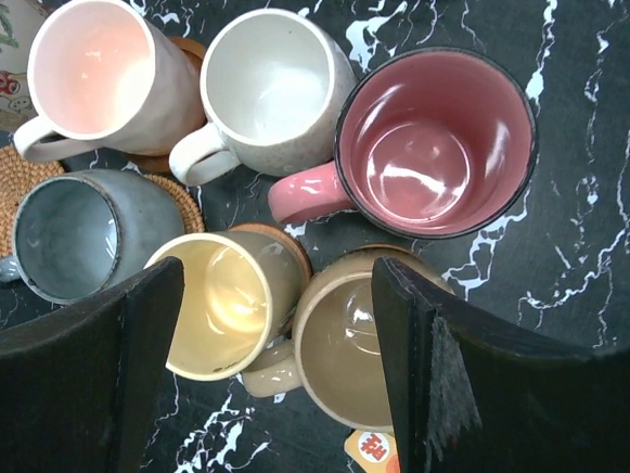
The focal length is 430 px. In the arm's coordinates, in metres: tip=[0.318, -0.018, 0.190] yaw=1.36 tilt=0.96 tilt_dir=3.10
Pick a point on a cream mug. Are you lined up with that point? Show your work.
Cream mug: at (112, 85)
Spot straight below the gripper: (335, 252)
Gap right in the picture: about -0.156 m
Gap up in the picture: about 0.120 m
Picture right, in the arm's axes = (cos(yaw), sin(yaw)) = (cos(1.36), sin(1.36)) = (0.209, 0.978)
Picture up, in the arm's axes = (-sin(yaw), cos(yaw)) = (-0.978, 0.209)
Move = gap right * picture right + gap up * picture up = -0.156 * (0.209, 0.978) + 0.120 * (-0.978, 0.209) = (-0.150, -0.127) m
Goal = tip + move = (0.318, -0.018) + (-0.150, -0.127) = (0.168, -0.145) m
Distance to move = sqrt((-0.150)^2 + (-0.127)^2) = 0.197 m
Lined up (within 0.02 m)? 0.197 >= 0.02, so no
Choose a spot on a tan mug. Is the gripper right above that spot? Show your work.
Tan mug: at (332, 358)
Spot straight below the gripper: (335, 252)
Gap right in the picture: about 0.004 m
Gap up in the picture: about -0.066 m
Picture right, in the arm's axes = (cos(yaw), sin(yaw)) = (cos(1.36), sin(1.36)) = (0.209, 0.978)
Picture up, in the arm's axes = (-sin(yaw), cos(yaw)) = (-0.978, 0.209)
Move = gap right * picture right + gap up * picture up = 0.004 * (0.209, 0.978) + (-0.066) * (-0.978, 0.209) = (0.065, -0.010) m
Goal = tip + move = (0.318, -0.018) + (0.065, -0.010) = (0.383, -0.028) m
Distance to move = sqrt(0.065^2 + (-0.010)^2) = 0.066 m
Lined up (within 0.02 m)? 0.066 >= 0.02, so no
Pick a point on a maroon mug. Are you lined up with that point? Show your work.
Maroon mug: at (435, 152)
Spot straight below the gripper: (335, 252)
Gap right in the picture: about 0.072 m
Gap up in the picture: about 0.071 m
Picture right, in the arm's axes = (cos(yaw), sin(yaw)) = (cos(1.36), sin(1.36)) = (0.209, 0.978)
Picture up, in the arm's axes = (-sin(yaw), cos(yaw)) = (-0.978, 0.209)
Move = gap right * picture right + gap up * picture up = 0.072 * (0.209, 0.978) + 0.071 * (-0.978, 0.209) = (-0.054, 0.085) m
Goal = tip + move = (0.318, -0.018) + (-0.054, 0.085) = (0.264, 0.067) m
Distance to move = sqrt((-0.054)^2 + 0.085^2) = 0.101 m
Lined up (within 0.02 m)? 0.101 >= 0.02, so no
